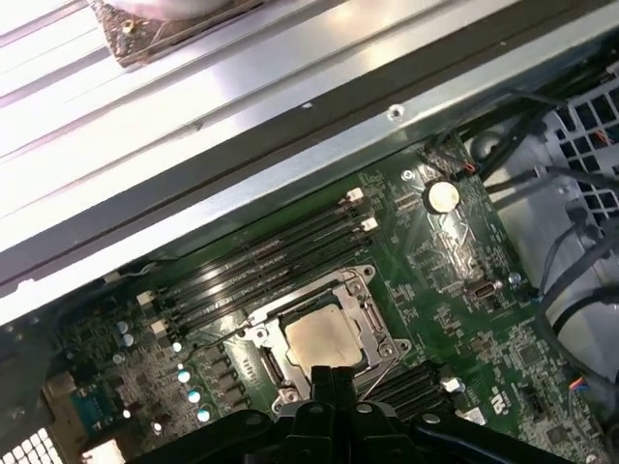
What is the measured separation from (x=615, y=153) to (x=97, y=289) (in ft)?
1.02

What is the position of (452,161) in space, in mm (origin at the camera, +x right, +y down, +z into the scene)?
(97, -50, 256)

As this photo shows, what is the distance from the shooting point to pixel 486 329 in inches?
10.16

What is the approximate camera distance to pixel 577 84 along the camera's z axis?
239 millimetres

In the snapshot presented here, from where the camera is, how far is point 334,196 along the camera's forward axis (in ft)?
0.84

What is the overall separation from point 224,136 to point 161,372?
0.17 m

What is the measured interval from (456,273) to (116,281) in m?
0.22

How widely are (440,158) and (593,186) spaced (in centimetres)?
10.2

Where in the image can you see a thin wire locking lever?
(382,375)

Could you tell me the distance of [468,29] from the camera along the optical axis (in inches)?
4.24

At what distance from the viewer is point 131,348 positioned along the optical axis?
0.26 meters

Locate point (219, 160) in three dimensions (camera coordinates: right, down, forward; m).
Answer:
(-0.024, -0.021, 0.106)

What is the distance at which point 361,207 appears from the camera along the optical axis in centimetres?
23.9

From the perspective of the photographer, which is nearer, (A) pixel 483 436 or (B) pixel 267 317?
(A) pixel 483 436

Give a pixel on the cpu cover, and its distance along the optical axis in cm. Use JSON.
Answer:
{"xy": [364, 291], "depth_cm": 25.2}

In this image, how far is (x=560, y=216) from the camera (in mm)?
272

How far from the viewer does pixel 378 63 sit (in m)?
0.28

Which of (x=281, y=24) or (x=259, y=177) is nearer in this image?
(x=259, y=177)

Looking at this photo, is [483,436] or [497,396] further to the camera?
[497,396]
